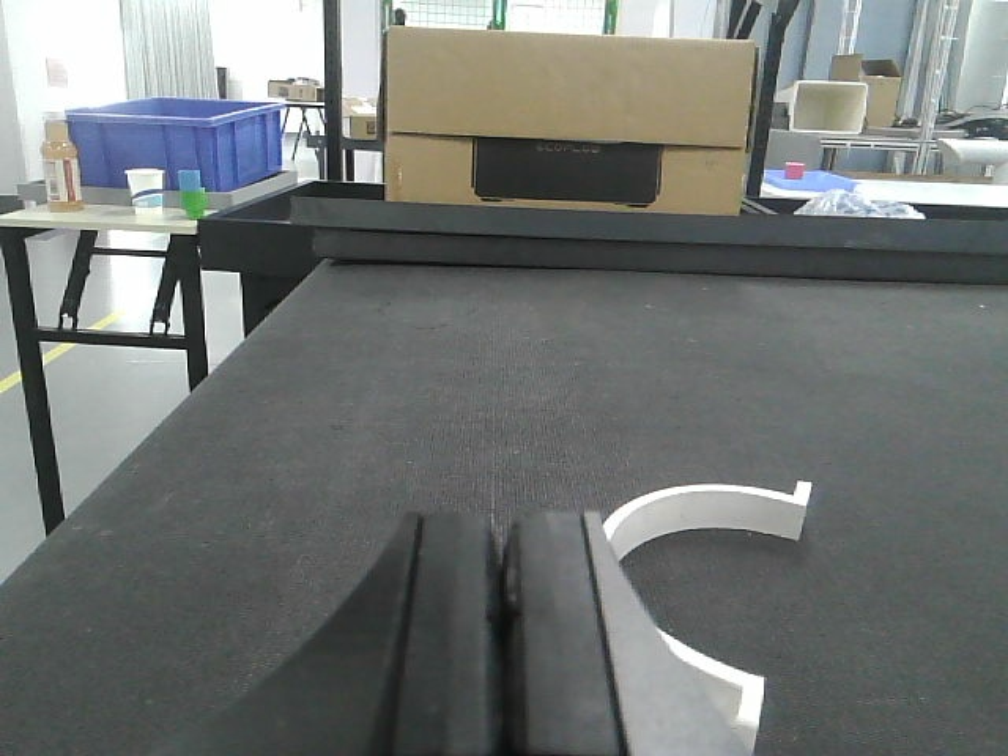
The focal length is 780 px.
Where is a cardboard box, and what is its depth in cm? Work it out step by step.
Pixel: (498, 117)
Edges: (384, 113), (747, 128)
Size in the image = √((747 − 384)² + (128 − 113)²) = 363 px
Real size ≈ 46.8 cm
Distance = focal length × real size ÷ size in the image = 780 × 46.8 ÷ 363 = 100.6 cm
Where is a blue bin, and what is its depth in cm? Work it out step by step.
Pixel: (222, 137)
Edges: (73, 139), (281, 148)
Size in the image = √((281 − 73)² + (148 − 139)²) = 208 px
Real size ≈ 44.3 cm
Distance = focal length × real size ÷ size in the image = 780 × 44.3 ÷ 208 = 166.1 cm
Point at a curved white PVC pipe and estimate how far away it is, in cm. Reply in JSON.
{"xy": [684, 507], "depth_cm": 42.5}
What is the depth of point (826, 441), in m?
0.548
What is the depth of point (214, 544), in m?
0.405
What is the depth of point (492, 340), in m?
0.742
